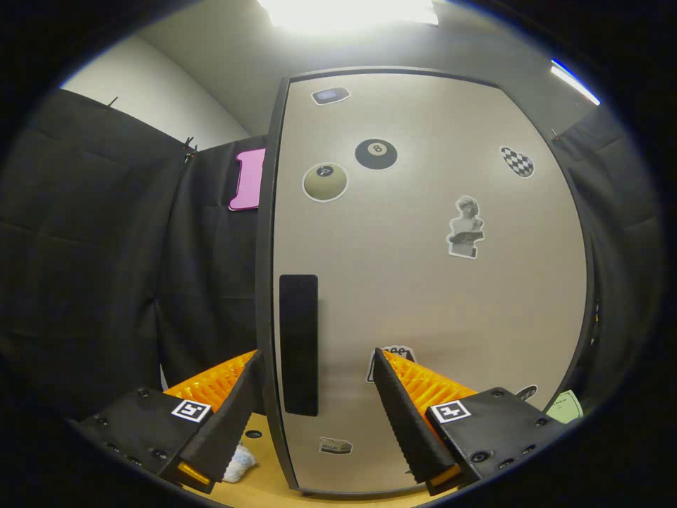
Prompt: depth from camera for the dark handle at pixel <298, 344>
(in centimeters) No need to be exact. Tell me briefly.
Response: That's 16 centimetres.

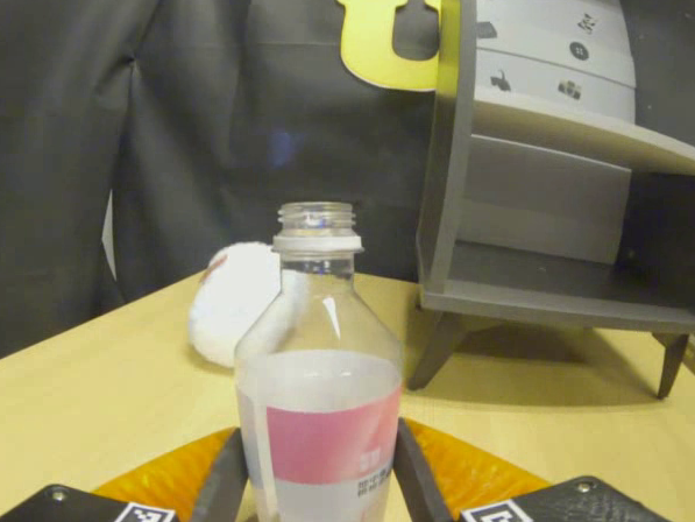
Prompt: depth from camera for the cabinet at pixel <567, 156>
(in centimeters) No need to be exact. Tell me briefly.
Response: That's 64 centimetres.

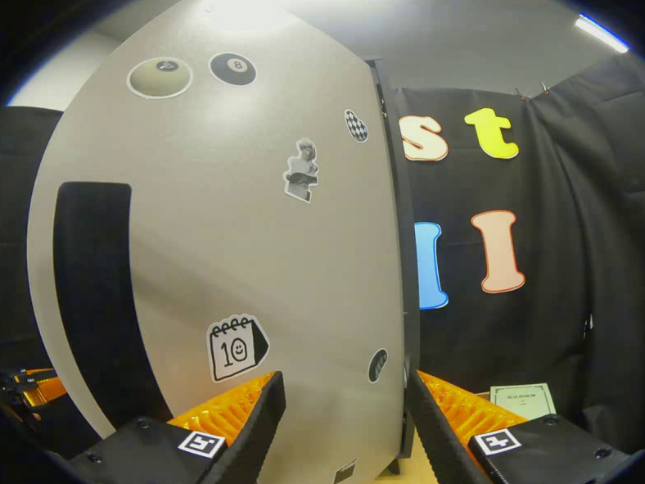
Prompt: depth from camera for the spot at <457, 194>
(in centimeters) No need to be exact. Tell me briefly.
Response: That's 76 centimetres.

